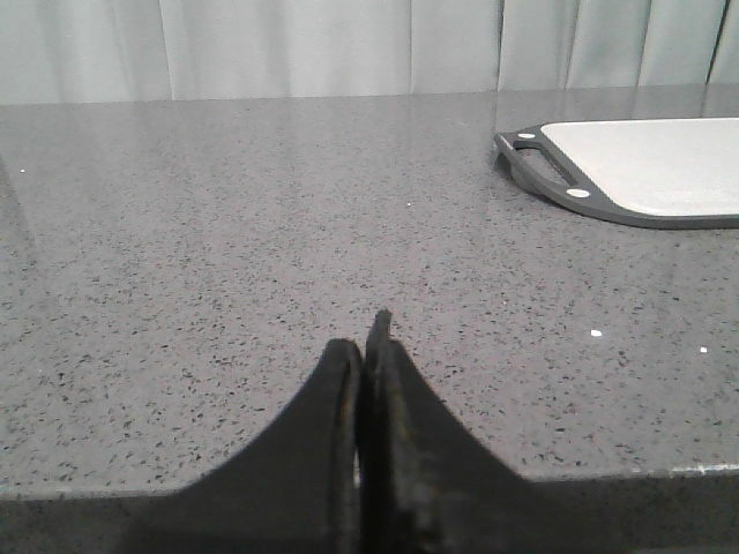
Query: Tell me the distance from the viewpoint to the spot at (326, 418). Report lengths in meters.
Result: 0.08 m.
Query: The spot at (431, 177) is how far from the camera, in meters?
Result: The depth is 0.46 m.
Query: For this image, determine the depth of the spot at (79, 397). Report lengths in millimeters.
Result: It's about 229 mm away.
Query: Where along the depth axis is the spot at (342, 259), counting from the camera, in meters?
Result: Roughly 0.33 m from the viewpoint.
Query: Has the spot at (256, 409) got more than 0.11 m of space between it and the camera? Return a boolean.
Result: true
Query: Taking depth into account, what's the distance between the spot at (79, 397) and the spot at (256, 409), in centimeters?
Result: Best guess: 7 cm.
